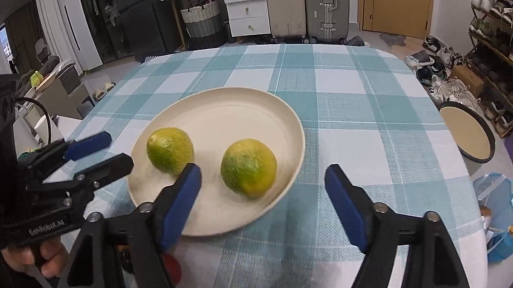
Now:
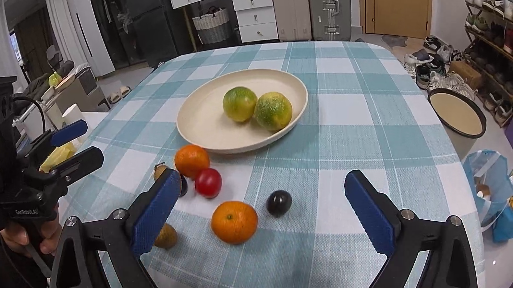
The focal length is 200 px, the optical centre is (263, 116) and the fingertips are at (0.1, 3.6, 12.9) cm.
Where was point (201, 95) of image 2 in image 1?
[164, 121]
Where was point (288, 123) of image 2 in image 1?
[272, 185]
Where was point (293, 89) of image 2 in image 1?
[282, 122]
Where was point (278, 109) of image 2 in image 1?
[248, 171]
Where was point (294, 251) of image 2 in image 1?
out of view
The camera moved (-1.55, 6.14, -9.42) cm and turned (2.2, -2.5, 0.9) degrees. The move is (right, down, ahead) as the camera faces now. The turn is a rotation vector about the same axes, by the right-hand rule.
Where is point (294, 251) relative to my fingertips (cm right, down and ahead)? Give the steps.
In image 1: out of view, so can't triangulate
Depth by eye ≈ 14.7 cm
Right of the camera ≈ 2.8 cm
Down from the camera ≈ 12.1 cm
From the fingertips = (right, down, depth) - fingertips = (2.8, 12.1, 14.7) - (0.1, 3.6, 12.9) = (2.7, 8.5, 1.8) cm
Would closing now pinch that exact spot? no
